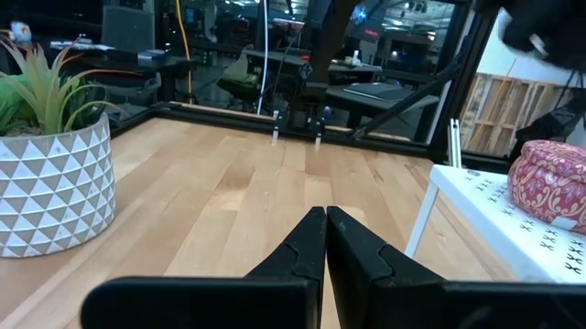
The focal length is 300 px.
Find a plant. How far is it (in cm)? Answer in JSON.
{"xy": [51, 94], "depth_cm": 26.7}
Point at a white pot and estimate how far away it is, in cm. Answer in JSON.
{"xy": [58, 201], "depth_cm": 28.2}
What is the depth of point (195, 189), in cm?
46.0
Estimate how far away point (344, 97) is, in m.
1.112
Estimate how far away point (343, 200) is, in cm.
50.3
